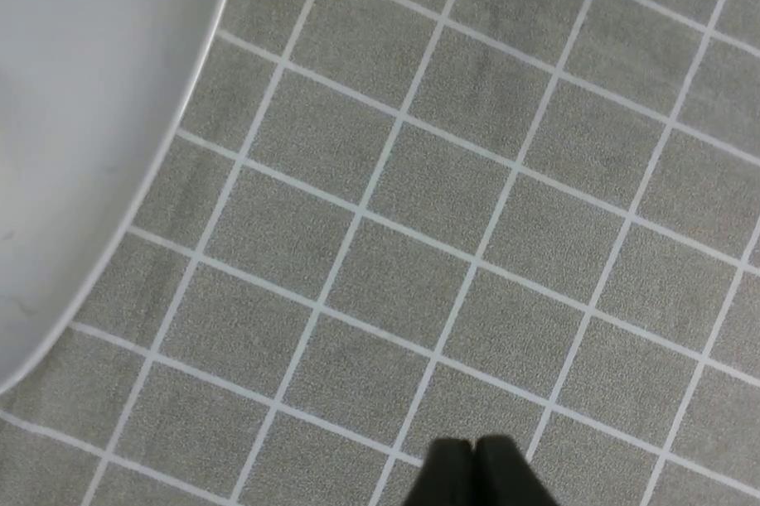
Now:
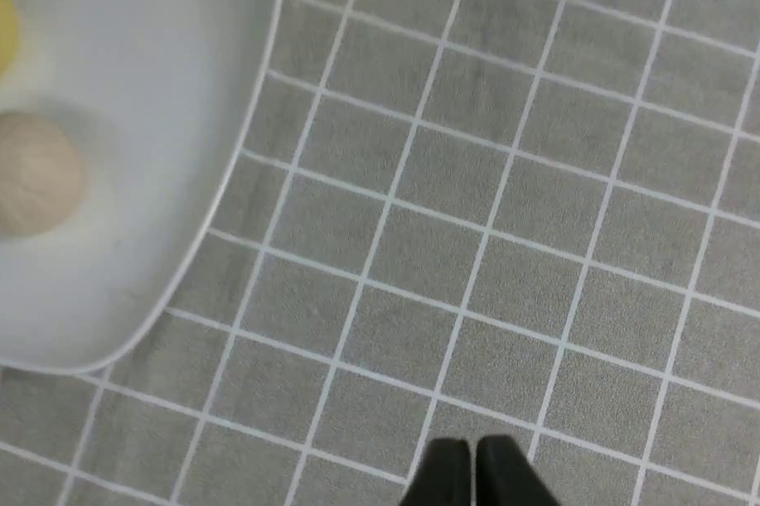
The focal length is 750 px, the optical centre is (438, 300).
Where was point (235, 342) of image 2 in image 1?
[152, 369]
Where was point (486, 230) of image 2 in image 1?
[474, 261]
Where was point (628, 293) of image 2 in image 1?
[632, 353]
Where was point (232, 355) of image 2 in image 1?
[147, 385]
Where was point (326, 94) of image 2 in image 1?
[291, 69]
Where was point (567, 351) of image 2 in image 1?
[554, 414]
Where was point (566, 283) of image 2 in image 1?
[562, 334]
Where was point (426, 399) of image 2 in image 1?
[382, 457]
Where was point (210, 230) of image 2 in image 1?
[130, 230]
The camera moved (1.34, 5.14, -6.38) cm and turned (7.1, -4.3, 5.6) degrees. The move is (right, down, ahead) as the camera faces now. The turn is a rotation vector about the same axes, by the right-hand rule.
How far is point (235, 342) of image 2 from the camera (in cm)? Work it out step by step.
Same point in image 1: (152, 369)
Lens distortion: small
With the camera's turn undone = (152, 369) rotated by (-7.1, 4.3, -5.6) degrees = (222, 486)
Disparity in y = 486 − 342 = 144 px
Pixels from centre = 486 − 300 = 186 px
Depth = (focal length × move down − pixels from centre × move ahead) / disparity = (750 × 5.14 − 186 × (-6.38)) / 144 = (3855 − (-1186.68)) / 144 = 5041.68 / 144 = 35.0 cm
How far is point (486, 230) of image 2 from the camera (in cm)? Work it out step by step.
Same point in image 1: (474, 261)
Lens distortion: small
With the camera's turn undone = (474, 261) rotated by (-7.1, 4.3, -5.6) degrees = (531, 348)
Disparity in y = 348 − 230 = 118 px
Pixels from centre = 348 − 300 = 48 px
Depth = (focal length × move down − pixels from centre × move ahead) / disparity = (750 × 5.14 − 48 × (-6.38)) / 118 = (3855 − (-306.24)) / 118 = 4161.24 / 118 = 35.3 cm
